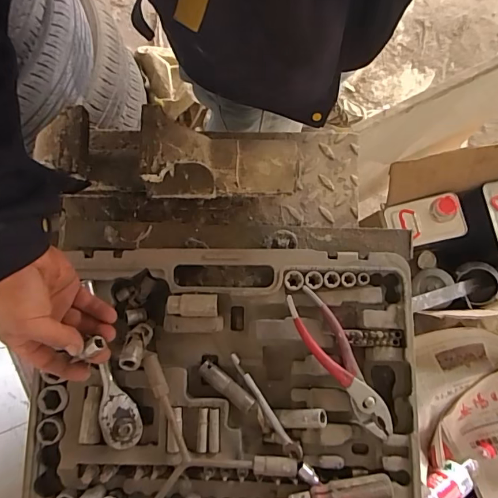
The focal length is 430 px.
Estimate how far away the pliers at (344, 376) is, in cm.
50.5
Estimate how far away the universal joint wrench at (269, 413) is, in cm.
50.9
